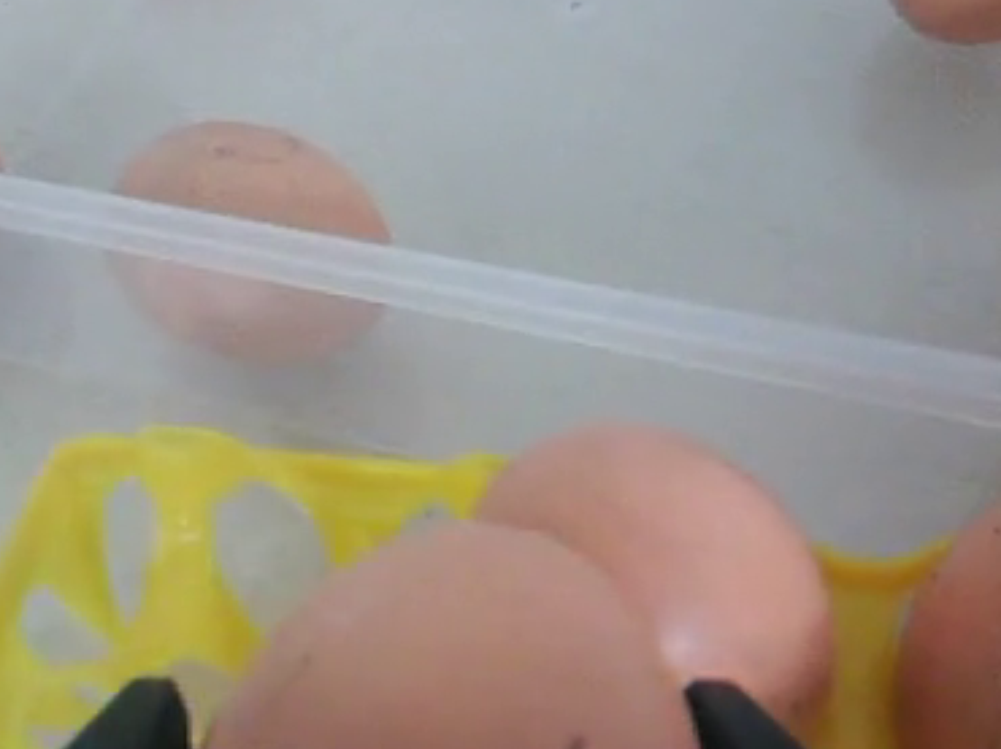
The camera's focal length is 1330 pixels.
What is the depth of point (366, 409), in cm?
23.6
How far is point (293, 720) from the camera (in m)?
0.095
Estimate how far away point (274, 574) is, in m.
0.199
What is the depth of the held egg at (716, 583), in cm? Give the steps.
Actual size ~ 4.1 cm
Edge pixels: (551, 444), (824, 674)
Size in pixels = sqrt((824 - 551)**2 + (674 - 444)**2) = 357 px
Distance from the camera = focal length * actual size / size in pixels = 1330 * 4.1 / 357 = 15.3 cm
